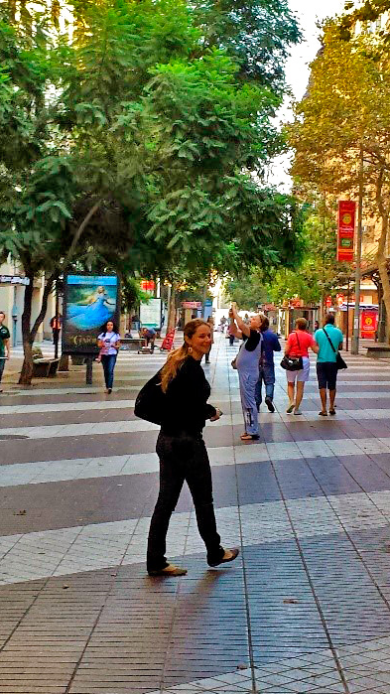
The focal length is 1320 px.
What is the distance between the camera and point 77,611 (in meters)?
7.19

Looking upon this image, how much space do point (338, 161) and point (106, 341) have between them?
29906mm

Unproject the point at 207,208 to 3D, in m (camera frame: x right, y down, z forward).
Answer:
(0.25, -2.67, 25.37)

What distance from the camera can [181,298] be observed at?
73452 mm

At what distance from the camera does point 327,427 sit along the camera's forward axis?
767 inches

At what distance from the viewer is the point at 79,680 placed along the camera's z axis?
5844 mm

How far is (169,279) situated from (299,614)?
23863 millimetres

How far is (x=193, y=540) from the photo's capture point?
379 inches

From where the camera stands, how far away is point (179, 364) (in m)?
8.40

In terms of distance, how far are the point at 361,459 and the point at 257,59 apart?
25918 mm

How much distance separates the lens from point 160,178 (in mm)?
26182

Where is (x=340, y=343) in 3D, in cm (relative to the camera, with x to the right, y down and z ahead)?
(242, -7, 2201)

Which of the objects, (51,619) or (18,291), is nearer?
(51,619)

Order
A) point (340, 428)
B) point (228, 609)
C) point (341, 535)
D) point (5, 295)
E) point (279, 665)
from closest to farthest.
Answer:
1. point (279, 665)
2. point (228, 609)
3. point (341, 535)
4. point (340, 428)
5. point (5, 295)

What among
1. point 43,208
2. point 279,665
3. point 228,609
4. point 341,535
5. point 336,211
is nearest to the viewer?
point 279,665

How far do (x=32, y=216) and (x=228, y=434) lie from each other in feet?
28.4

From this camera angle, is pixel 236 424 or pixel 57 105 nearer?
pixel 236 424

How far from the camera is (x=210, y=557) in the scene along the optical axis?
333 inches

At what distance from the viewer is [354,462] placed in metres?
14.7

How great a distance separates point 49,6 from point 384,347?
2595 cm

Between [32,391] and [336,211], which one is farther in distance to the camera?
[336,211]

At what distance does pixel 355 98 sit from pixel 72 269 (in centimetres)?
2124

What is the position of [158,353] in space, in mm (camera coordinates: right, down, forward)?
(-1501, 278, 53976)
